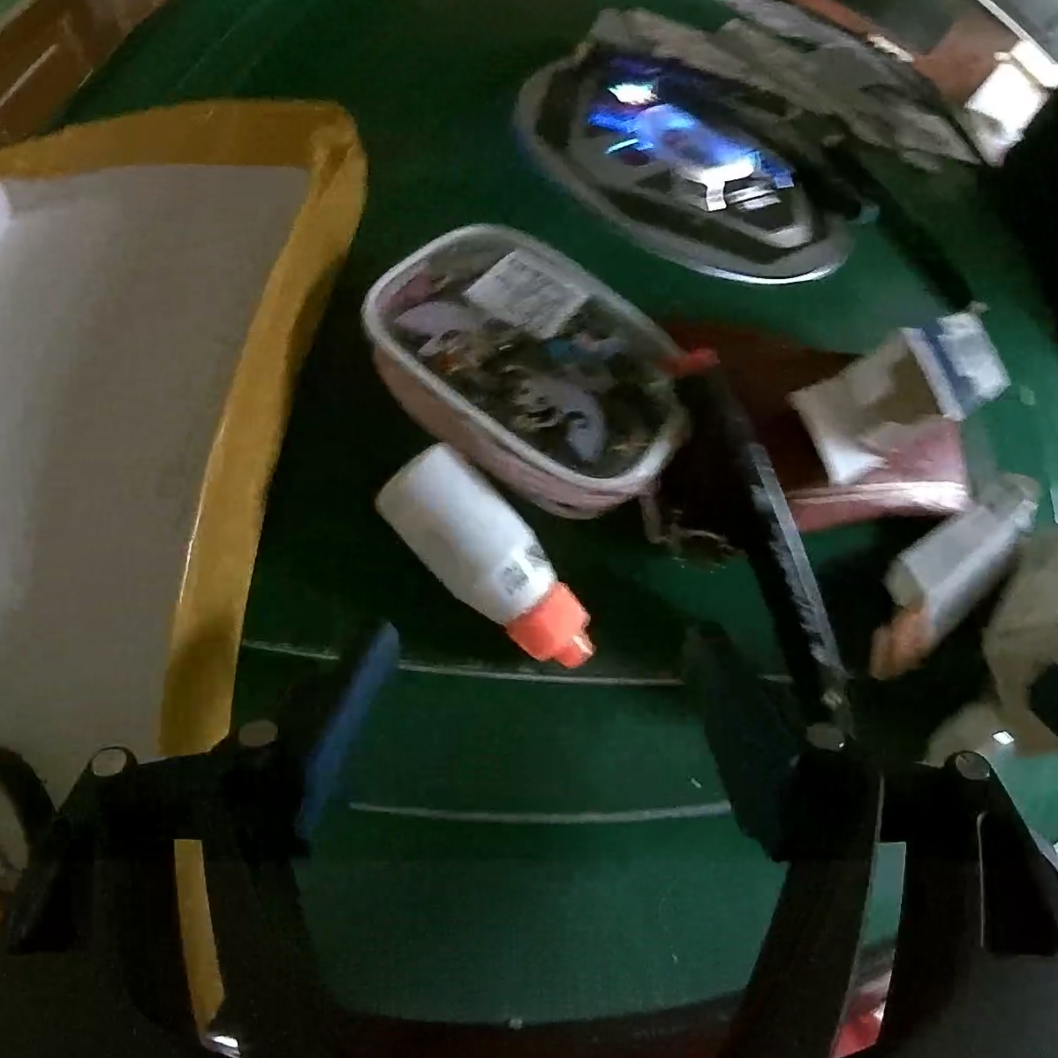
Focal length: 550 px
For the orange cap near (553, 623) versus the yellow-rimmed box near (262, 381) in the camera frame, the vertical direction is down.
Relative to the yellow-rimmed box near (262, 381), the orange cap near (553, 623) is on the right in the image.
